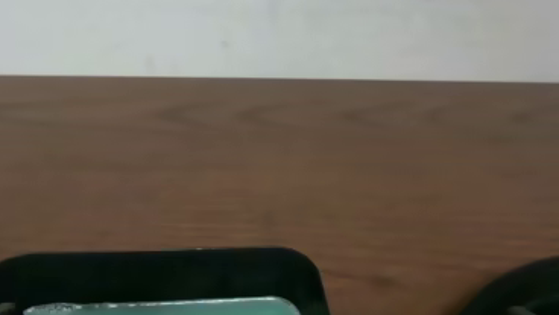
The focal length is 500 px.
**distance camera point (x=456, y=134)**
In camera coordinates, point (x=456, y=134) has a depth of 52.3cm.

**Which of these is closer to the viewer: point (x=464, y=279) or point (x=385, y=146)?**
Between point (x=464, y=279) and point (x=385, y=146), the one more in the foreground is point (x=464, y=279).

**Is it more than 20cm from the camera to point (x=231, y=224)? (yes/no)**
yes

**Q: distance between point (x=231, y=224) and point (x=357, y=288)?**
The distance separating point (x=231, y=224) and point (x=357, y=288) is roughly 10.6cm.

